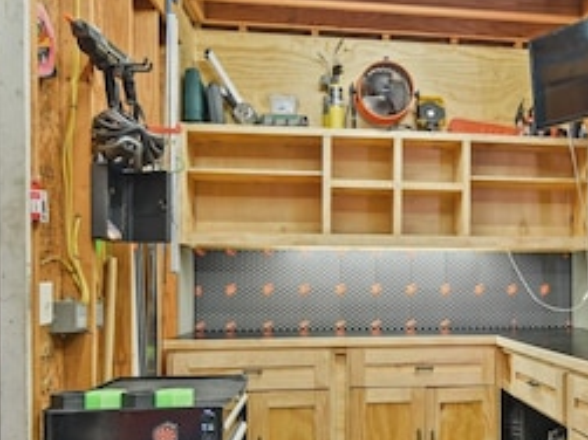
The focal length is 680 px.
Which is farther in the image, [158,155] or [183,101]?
[183,101]

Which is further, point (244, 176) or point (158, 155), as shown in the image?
point (244, 176)

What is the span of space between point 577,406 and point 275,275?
2391mm

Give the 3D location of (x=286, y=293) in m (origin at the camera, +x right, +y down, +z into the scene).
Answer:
(-0.02, 0.48, 4.36)

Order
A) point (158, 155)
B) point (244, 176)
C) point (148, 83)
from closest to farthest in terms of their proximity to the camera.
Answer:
point (158, 155) < point (148, 83) < point (244, 176)

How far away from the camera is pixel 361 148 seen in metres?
4.37

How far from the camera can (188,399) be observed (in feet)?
7.23

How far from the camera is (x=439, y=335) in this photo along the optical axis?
4019mm

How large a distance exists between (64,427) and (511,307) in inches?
119

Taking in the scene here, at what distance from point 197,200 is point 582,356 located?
267cm

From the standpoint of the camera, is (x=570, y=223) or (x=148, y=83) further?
(x=570, y=223)

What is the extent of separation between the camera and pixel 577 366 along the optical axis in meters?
2.28

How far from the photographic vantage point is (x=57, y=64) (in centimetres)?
248

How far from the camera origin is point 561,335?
145 inches

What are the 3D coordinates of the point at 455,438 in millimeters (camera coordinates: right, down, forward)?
(901, 1225, 3580)

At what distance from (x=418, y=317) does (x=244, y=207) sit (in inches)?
50.8

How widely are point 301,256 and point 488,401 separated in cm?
150

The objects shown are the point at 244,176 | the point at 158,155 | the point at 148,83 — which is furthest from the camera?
the point at 244,176

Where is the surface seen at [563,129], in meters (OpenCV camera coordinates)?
(1.71, -0.57, 4.14)

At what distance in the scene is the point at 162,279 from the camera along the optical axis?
3.78 m

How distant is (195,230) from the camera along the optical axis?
4.21 metres

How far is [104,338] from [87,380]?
26 centimetres

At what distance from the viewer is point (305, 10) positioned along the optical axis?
14.9 ft
